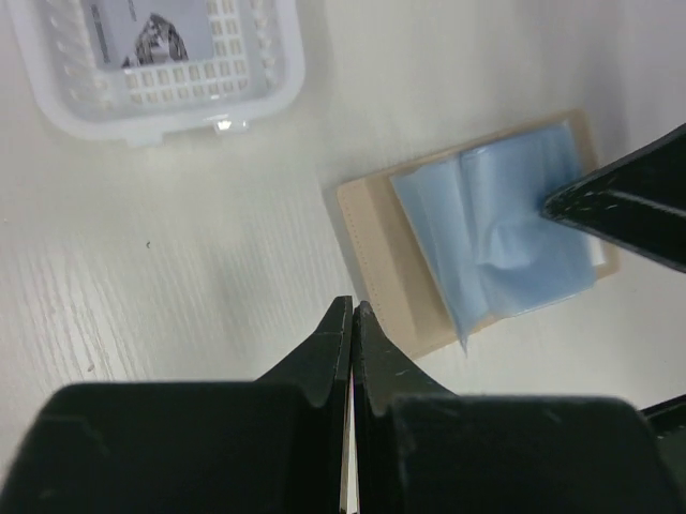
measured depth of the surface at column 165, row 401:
0.033 m
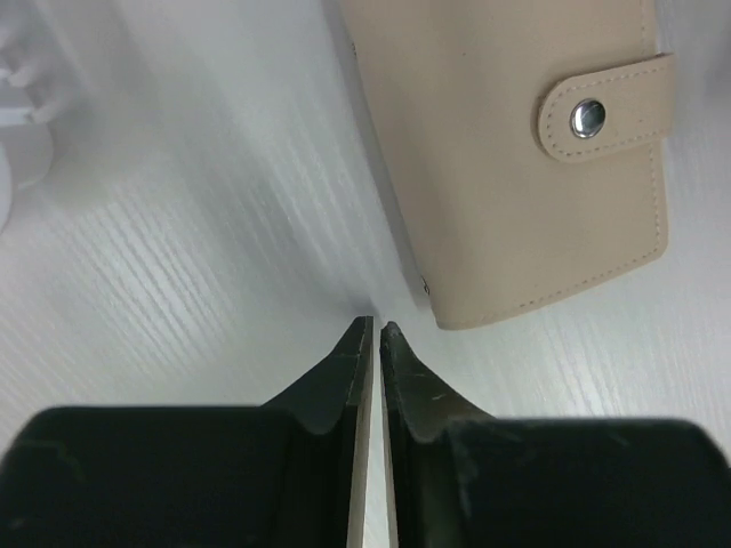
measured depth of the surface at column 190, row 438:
0.032 m
